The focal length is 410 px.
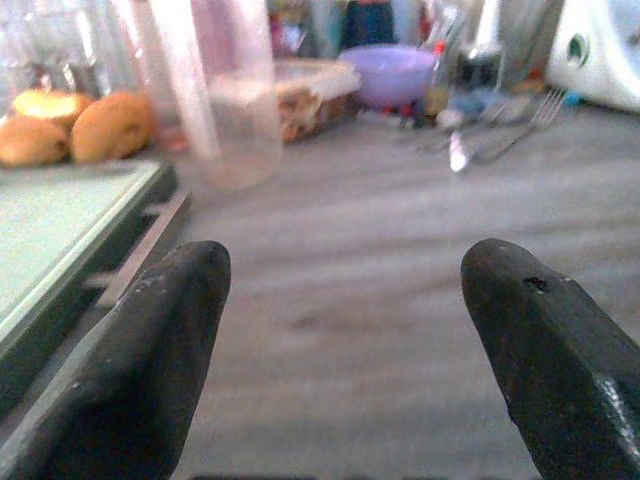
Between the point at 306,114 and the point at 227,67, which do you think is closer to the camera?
the point at 227,67

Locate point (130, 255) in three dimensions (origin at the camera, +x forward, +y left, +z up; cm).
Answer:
(26.1, 12.3, -1.1)

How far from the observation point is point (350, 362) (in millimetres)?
190

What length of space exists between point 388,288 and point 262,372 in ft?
0.282

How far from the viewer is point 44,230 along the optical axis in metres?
0.285

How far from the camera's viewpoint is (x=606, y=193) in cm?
30.9

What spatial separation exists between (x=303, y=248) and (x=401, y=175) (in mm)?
136

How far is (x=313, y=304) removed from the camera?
22.6 cm

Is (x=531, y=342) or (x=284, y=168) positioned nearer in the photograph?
(x=531, y=342)

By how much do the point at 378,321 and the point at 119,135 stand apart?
0.364 metres

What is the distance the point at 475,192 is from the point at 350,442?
0.231m

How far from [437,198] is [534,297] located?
0.259m

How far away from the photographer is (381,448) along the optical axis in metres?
0.154

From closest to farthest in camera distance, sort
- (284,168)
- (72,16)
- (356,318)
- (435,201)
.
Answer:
(356,318)
(435,201)
(284,168)
(72,16)

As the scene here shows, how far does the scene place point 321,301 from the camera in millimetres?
228

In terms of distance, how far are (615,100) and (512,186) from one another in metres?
0.232

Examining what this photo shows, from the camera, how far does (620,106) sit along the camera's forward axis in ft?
1.482

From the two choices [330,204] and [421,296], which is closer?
[421,296]

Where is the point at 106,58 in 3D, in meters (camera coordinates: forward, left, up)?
(0.585, 0.312, 0.259)

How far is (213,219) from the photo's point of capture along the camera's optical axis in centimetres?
32.0

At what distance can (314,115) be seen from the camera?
1.466 feet

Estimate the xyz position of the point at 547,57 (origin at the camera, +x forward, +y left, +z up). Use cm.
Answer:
(61.7, -34.1, 27.5)

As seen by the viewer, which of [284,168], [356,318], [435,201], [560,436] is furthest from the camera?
[284,168]
